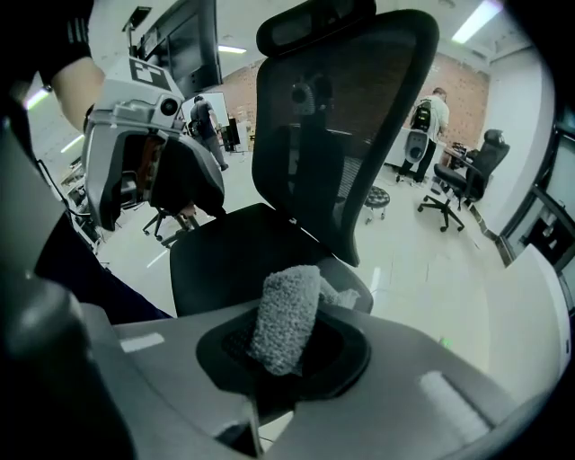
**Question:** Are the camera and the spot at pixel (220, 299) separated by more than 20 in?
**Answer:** no

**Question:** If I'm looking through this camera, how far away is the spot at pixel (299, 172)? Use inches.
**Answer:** Maybe 12.7 in.

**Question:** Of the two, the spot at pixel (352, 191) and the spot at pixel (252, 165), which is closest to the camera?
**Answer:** The spot at pixel (352, 191) is closest.

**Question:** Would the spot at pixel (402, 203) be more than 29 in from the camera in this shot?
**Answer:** yes

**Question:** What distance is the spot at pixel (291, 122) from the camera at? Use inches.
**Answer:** 11.5 in from the camera.

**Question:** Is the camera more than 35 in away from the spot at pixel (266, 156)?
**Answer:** no

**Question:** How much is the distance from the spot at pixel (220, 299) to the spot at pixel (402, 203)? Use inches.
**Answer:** About 76.1 in apart.

